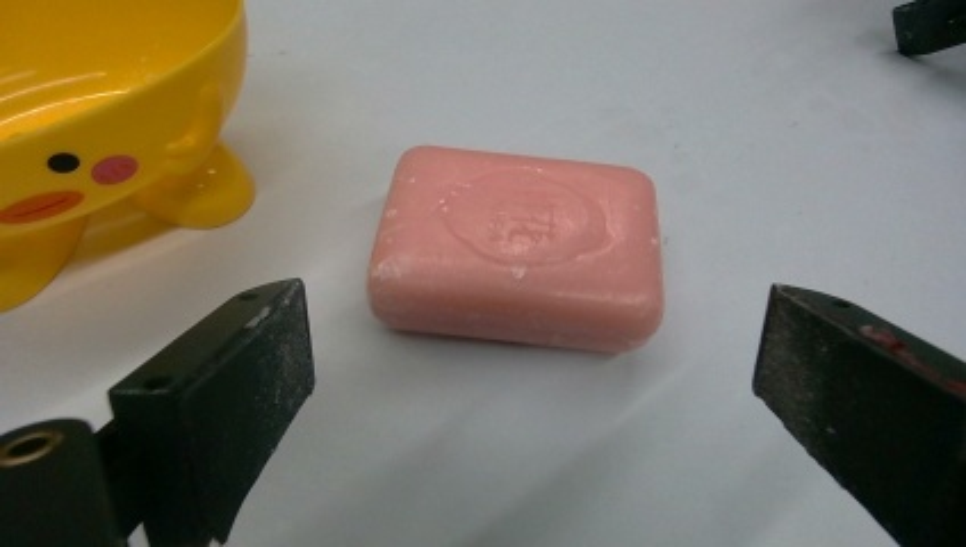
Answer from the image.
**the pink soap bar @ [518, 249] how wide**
0.072 m.

